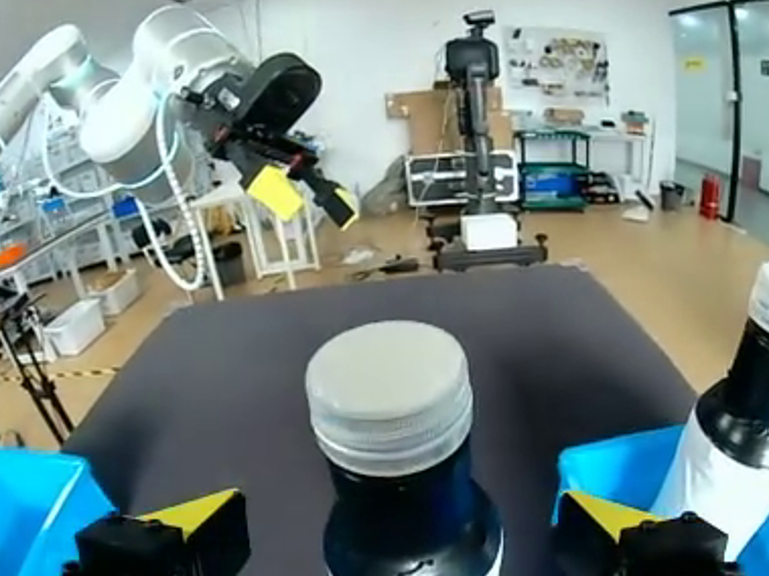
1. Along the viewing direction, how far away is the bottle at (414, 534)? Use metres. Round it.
Around 0.11 m.
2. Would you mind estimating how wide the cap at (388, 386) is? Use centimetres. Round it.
Around 4 cm.
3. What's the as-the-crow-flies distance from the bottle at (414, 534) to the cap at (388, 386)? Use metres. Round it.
Around 0.04 m.
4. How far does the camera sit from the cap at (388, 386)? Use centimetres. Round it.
Around 9 cm.
